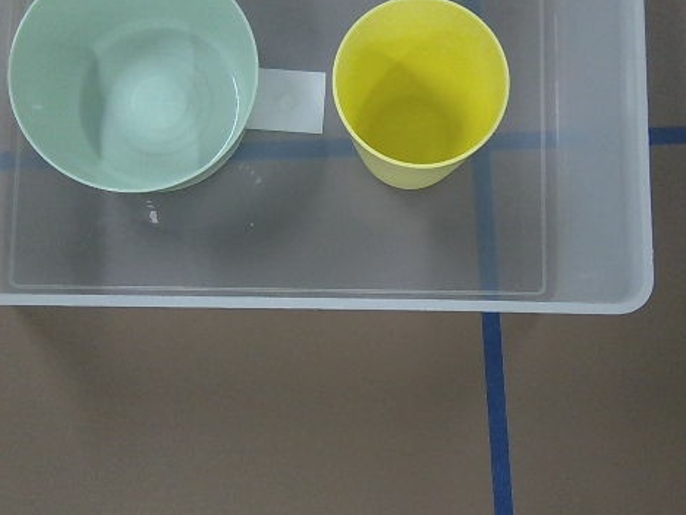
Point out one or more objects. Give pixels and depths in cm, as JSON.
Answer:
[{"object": "yellow cup", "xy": [421, 87], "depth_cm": 36.6}, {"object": "frosted box", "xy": [282, 300], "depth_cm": 27.0}]

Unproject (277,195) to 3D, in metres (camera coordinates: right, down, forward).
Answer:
(-0.035, -0.033, 0.378)

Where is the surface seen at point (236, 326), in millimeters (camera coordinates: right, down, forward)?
(-57, 37, 368)

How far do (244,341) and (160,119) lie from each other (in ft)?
0.424

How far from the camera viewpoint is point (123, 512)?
0.357 metres

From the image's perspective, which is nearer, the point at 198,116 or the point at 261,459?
the point at 261,459

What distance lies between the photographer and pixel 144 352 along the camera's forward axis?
0.368m

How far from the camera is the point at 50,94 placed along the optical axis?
0.364 m

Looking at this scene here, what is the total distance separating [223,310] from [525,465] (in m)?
0.182

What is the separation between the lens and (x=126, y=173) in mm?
377

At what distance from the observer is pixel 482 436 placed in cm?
35.6

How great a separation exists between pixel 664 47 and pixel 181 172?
27.9 cm

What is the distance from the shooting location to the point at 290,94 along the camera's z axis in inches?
15.17

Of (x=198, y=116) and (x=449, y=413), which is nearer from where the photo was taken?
(x=449, y=413)

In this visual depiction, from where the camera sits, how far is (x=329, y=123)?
38.2 cm

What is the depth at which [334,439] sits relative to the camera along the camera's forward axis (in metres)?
0.358

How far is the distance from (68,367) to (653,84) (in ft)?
1.169
